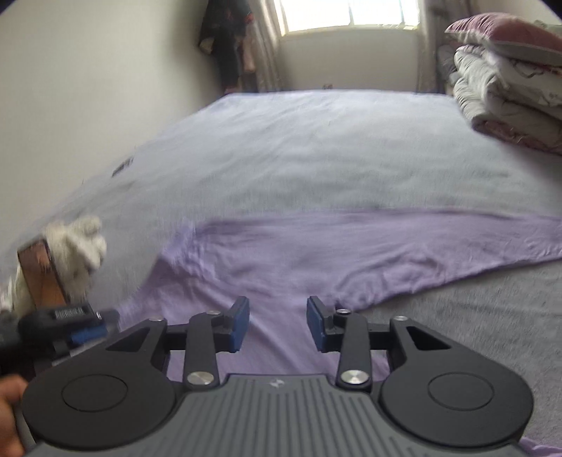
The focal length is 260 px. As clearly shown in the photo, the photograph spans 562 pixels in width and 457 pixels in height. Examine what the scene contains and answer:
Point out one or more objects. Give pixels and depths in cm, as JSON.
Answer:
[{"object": "bed", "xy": [316, 147], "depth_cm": 65.2}, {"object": "lilac trousers", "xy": [316, 253], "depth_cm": 35.0}]

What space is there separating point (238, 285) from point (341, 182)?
288 mm

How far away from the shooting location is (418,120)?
76.8 cm

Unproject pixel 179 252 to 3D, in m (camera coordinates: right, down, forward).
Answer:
(-0.156, 0.023, 0.395)

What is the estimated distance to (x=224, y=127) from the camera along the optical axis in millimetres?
1011

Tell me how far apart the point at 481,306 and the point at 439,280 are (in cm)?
6.5

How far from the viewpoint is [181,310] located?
307 millimetres

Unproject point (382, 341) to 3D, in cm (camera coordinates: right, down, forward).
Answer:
(3.8, 3.8, 8.5)

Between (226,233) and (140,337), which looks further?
(226,233)

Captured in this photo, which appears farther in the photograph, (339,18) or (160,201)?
(339,18)

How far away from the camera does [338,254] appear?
13.40 inches

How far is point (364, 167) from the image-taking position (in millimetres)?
528

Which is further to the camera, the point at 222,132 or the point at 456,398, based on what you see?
the point at 222,132

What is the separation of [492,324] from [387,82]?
248.9 centimetres

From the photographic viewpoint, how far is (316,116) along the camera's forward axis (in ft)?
2.987

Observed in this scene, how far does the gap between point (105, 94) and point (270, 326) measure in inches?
75.08

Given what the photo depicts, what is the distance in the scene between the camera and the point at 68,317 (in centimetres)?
17.2

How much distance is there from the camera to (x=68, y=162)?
118.7 centimetres
